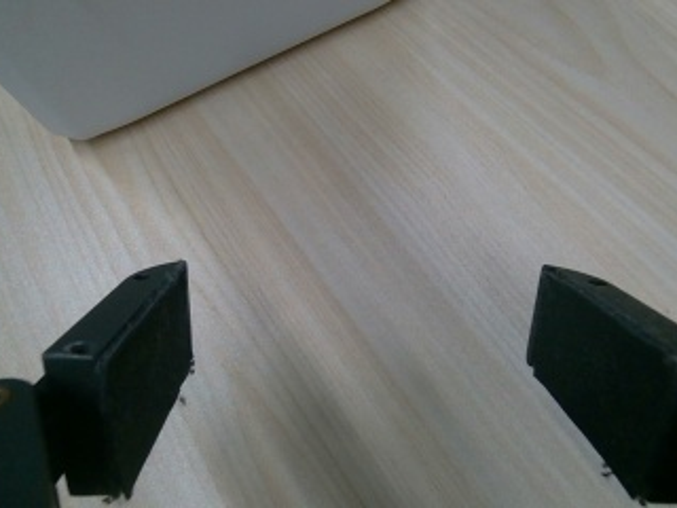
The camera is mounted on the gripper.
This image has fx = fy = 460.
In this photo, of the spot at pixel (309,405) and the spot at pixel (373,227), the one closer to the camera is the spot at pixel (309,405).
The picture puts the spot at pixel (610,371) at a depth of 7.8 cm.
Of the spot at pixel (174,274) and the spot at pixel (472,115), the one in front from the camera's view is the spot at pixel (174,274).
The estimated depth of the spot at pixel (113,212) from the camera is 15.2 cm.
